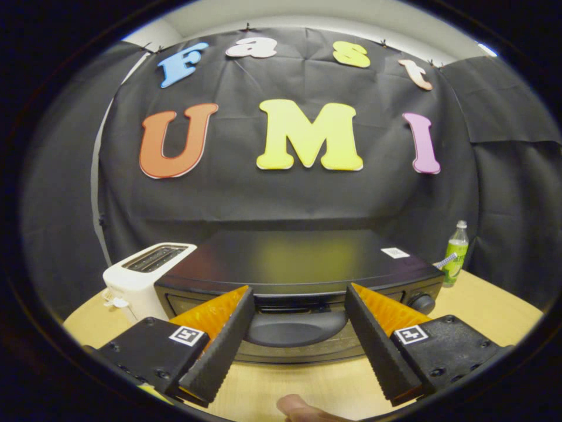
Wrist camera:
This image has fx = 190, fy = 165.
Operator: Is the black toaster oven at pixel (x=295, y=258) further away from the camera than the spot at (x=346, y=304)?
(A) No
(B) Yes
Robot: B
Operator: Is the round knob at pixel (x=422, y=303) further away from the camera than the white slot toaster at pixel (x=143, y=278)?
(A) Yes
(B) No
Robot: B
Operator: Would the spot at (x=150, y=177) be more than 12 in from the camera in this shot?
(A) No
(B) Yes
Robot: B
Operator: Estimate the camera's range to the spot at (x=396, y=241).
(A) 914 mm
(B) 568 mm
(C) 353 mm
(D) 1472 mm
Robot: B
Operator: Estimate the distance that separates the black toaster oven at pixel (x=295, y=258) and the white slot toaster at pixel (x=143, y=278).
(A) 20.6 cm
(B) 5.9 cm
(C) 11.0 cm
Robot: A
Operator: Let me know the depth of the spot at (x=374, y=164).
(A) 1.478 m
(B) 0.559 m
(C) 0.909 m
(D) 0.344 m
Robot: B
